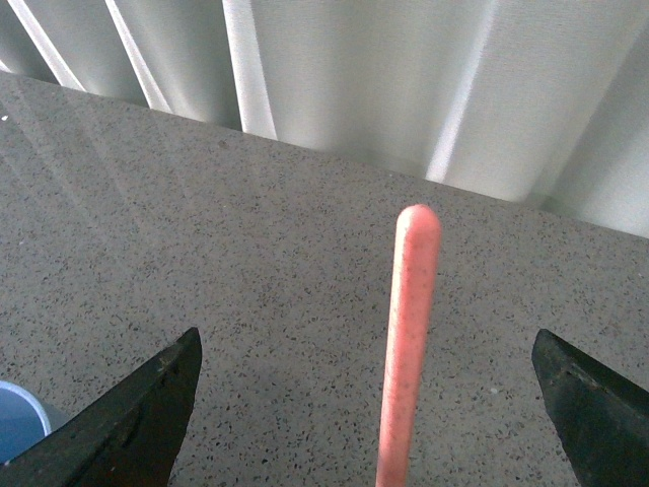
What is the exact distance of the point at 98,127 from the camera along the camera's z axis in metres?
0.438

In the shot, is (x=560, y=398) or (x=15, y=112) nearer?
(x=560, y=398)

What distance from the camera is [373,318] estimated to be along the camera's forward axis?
0.951 feet

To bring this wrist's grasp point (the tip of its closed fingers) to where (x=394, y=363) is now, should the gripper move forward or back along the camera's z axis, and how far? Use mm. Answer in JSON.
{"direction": "back", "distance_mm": 19}

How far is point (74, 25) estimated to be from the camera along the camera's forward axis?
0.418 m

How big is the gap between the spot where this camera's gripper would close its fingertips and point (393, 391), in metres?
0.019

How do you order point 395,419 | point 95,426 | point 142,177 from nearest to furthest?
1. point 95,426
2. point 395,419
3. point 142,177

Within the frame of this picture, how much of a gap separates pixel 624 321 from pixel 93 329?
0.382 metres

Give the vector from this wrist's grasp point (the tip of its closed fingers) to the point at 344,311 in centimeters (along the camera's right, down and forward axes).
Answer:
(0.6, 2.3, 19.3)

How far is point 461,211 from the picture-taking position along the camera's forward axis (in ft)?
1.155

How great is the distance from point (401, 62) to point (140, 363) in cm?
31.1

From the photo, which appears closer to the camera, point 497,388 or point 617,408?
point 617,408

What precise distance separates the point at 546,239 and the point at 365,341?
0.179 meters

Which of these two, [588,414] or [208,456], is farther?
[208,456]

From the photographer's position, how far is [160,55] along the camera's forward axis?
38.8 cm

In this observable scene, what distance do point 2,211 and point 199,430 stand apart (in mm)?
289

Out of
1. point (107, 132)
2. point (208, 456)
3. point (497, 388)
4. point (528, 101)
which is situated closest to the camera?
point (208, 456)

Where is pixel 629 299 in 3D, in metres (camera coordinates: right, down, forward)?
(0.226, 0.038, 0.296)

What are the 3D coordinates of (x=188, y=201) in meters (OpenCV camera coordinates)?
(-0.124, -0.043, 0.367)

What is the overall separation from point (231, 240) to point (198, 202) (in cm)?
5.9

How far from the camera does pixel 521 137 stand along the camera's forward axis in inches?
12.31

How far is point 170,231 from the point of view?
0.346 metres

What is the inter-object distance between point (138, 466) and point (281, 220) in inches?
11.19

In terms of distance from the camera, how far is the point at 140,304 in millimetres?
303

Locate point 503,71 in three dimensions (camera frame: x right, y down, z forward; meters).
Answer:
(0.122, -0.121, 0.274)

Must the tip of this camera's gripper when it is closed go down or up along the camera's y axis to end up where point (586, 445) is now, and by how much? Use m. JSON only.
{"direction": "down", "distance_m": 0.018}

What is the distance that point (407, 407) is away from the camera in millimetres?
85
